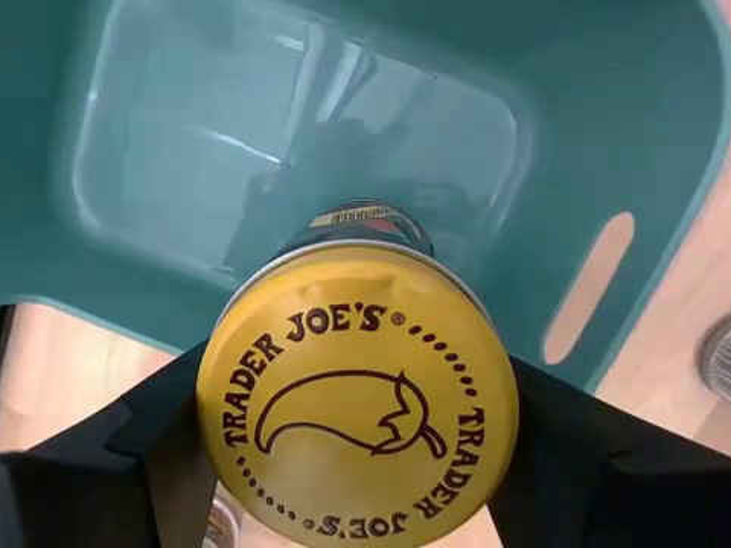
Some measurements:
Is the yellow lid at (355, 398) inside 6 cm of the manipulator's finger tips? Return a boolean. True
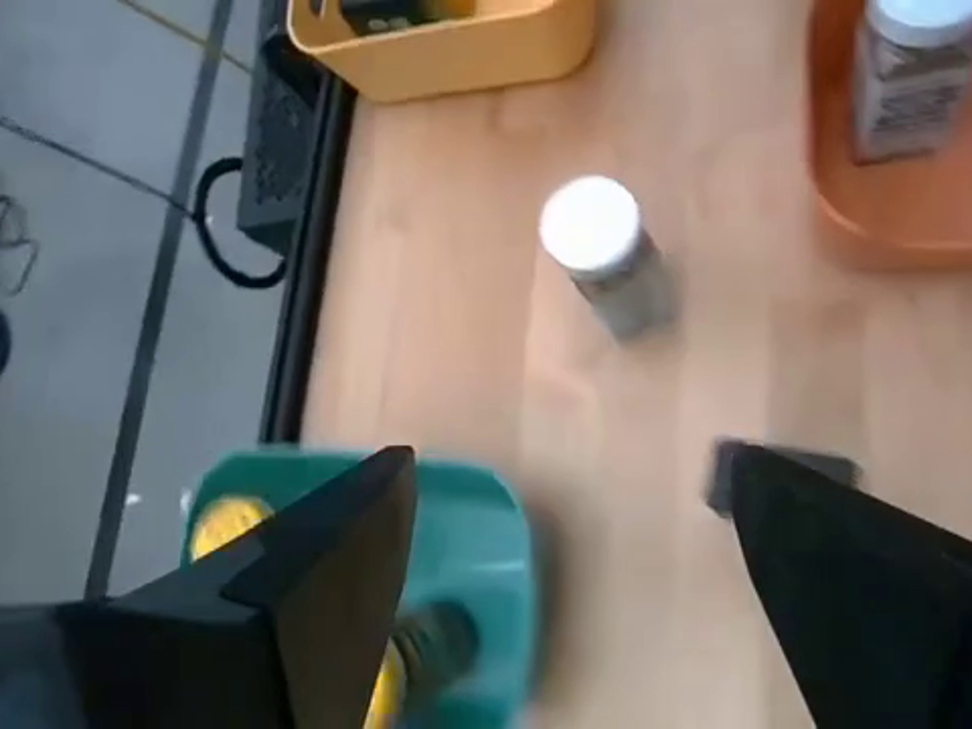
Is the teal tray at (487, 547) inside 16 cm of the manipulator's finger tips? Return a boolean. False
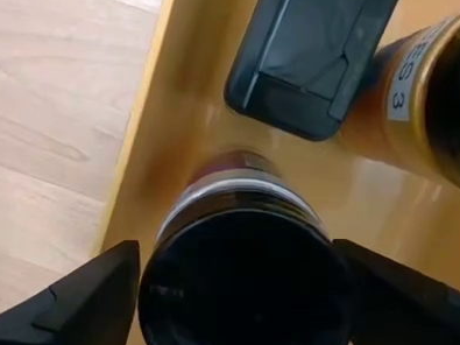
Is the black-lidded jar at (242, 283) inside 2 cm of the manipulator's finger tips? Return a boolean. False
